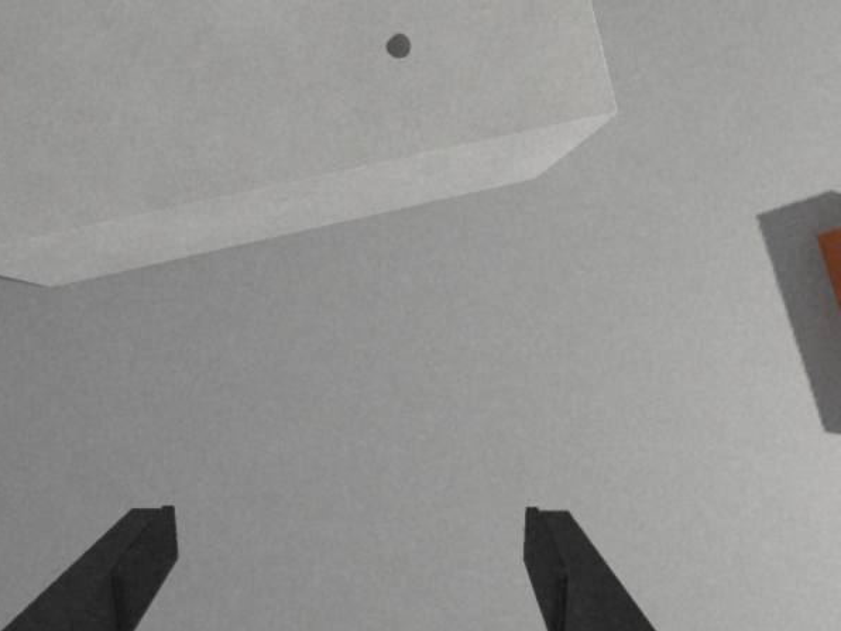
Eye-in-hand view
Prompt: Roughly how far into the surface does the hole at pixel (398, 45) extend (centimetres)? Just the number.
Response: 0.6

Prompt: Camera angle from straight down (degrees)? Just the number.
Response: 9

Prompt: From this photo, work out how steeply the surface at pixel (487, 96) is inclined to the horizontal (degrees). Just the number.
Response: 0

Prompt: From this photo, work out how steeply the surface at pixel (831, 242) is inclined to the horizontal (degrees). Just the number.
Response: 90

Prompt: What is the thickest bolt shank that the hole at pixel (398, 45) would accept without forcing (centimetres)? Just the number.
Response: 0.7

